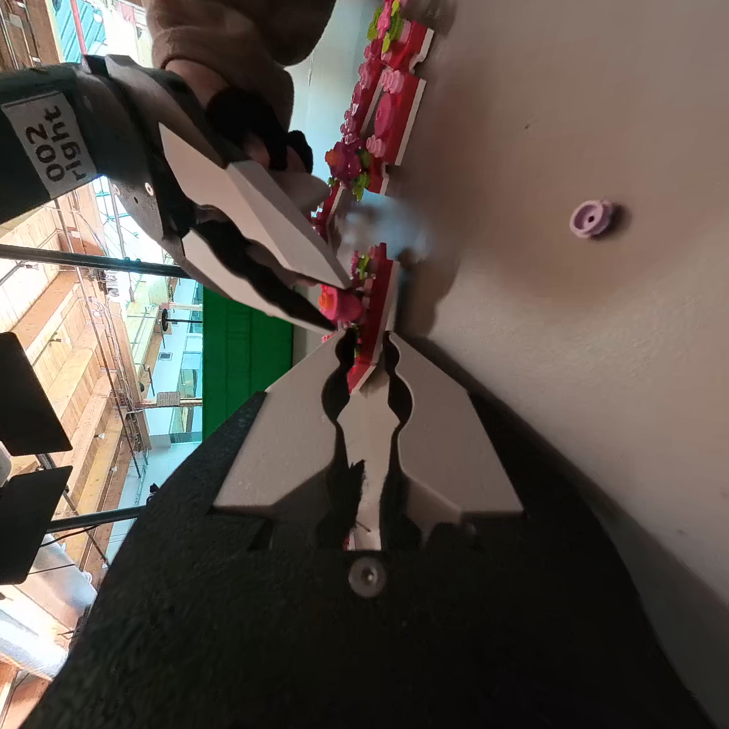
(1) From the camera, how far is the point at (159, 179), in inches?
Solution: 5.9 inches
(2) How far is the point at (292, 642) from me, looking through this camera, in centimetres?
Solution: 4.3 centimetres
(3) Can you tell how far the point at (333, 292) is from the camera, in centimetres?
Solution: 13.6 centimetres
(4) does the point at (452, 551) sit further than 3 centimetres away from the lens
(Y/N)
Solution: Y
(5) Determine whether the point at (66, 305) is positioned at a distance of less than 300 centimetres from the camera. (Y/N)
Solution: N
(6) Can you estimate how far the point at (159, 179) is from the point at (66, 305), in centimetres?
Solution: 637.5 centimetres
